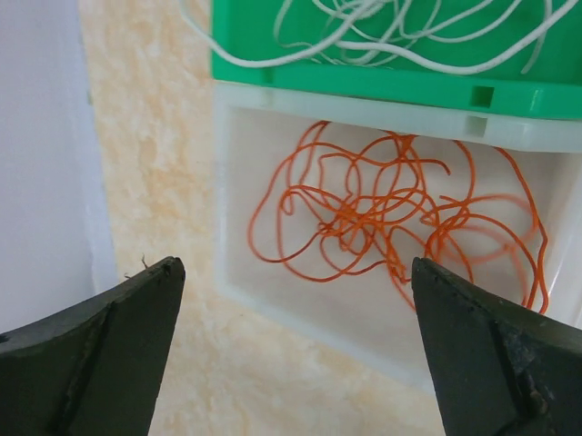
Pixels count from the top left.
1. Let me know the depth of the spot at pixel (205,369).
Somewhere near 0.402 metres.
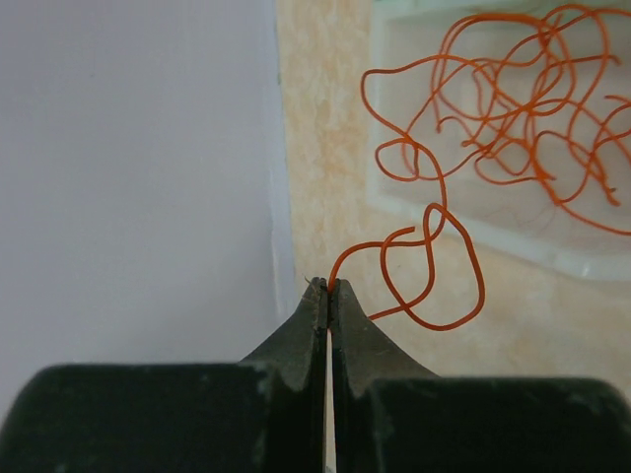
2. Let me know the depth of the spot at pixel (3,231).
Somewhere near 0.402 metres.
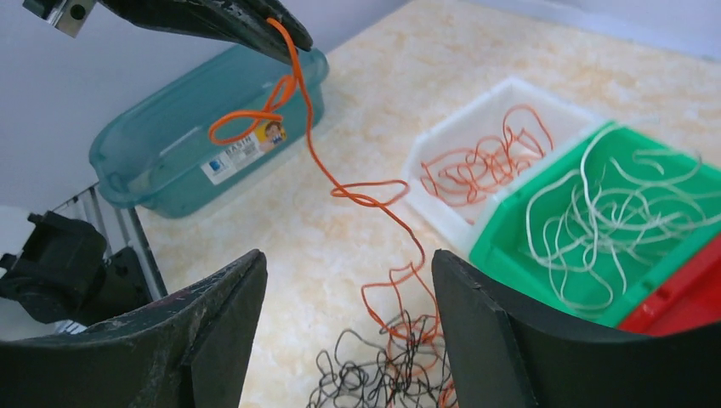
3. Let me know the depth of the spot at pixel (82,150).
Somewhere near 0.605 metres.
